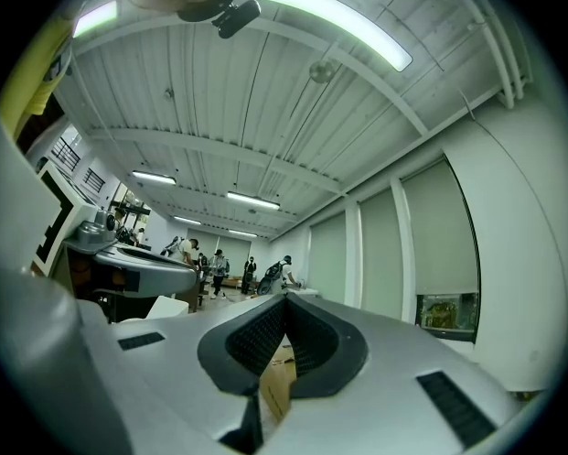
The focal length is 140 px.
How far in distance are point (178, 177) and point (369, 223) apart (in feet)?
13.966

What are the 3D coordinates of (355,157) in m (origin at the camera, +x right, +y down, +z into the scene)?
(1.128, -1.101, 1.912)

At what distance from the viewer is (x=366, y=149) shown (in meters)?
1.710

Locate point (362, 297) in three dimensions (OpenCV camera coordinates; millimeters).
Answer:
(1248, 1110, 1897)

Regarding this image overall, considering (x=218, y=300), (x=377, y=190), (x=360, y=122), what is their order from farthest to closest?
(x=218, y=300) → (x=377, y=190) → (x=360, y=122)

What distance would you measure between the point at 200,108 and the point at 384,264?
333.4 cm

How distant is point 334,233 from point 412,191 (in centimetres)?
173.5

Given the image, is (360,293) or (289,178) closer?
(360,293)

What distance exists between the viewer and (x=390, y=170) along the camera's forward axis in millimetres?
1724

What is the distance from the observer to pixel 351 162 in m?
2.011

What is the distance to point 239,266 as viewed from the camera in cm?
479.7

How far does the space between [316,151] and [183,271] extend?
2267mm

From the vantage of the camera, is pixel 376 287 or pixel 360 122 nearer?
pixel 360 122

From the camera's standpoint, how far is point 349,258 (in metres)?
2.220

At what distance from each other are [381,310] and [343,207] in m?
2.004

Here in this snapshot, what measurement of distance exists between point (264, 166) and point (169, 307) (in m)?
2.263

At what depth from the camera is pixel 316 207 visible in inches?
131.93

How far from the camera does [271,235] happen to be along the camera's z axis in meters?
5.045

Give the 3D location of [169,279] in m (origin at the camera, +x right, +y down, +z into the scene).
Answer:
(-0.110, 0.050, 0.107)

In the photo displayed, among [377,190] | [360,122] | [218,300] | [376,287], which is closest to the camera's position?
[360,122]

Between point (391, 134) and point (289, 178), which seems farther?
point (289, 178)

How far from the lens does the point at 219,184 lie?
305.6 cm

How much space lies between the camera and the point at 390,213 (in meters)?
1.779
